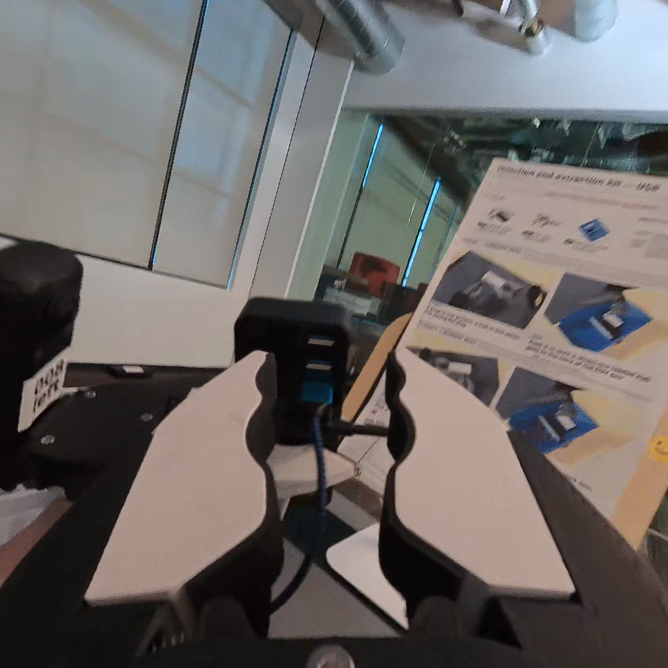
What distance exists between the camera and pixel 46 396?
203 millimetres

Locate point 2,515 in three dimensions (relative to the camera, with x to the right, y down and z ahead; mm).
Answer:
(-275, 152, 337)

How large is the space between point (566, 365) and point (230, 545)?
18.17 inches

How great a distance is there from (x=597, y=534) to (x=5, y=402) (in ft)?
0.708

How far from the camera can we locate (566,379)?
17.29 inches

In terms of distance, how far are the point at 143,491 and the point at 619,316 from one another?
0.491m

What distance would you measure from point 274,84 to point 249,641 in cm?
398.7

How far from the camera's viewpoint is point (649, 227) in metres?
0.457

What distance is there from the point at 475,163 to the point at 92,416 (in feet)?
16.270

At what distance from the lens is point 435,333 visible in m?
0.532

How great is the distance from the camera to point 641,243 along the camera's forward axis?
45.5 centimetres

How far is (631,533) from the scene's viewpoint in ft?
1.193

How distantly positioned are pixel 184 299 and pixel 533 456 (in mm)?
3480

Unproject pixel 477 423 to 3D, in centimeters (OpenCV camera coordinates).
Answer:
(3.3, 2.1, 9.4)

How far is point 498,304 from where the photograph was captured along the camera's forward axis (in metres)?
0.507

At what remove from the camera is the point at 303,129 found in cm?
361.7

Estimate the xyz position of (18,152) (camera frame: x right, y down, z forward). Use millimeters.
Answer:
(-1690, -952, 2391)

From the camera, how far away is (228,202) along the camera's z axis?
11.421ft
